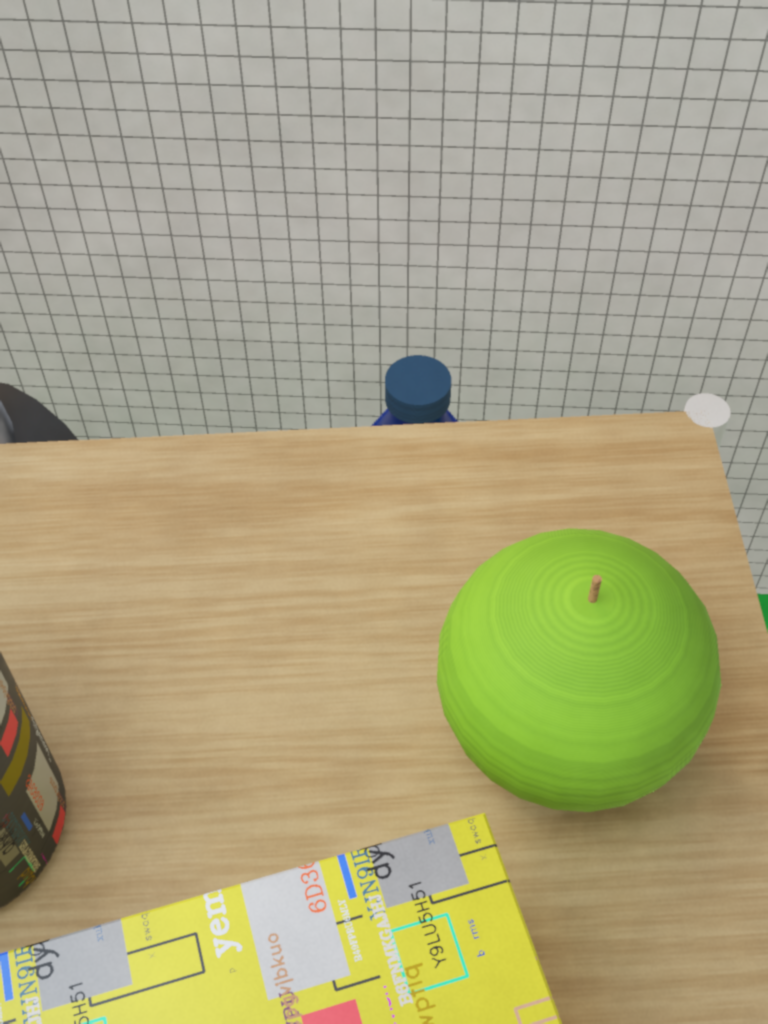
What distance is pixel (143,341) from the camera at? Report lengths in m. Approximately 1.091 meters
What depth would a depth sensor at the camera report for pixel (591,881)? Report lengths in m. Approximately 0.380 meters
is pixel (23,936) closer than 0.2 meters to the camera No
Pixel (299,424) or pixel (585,735): which one is nearer the camera? Pixel (585,735)
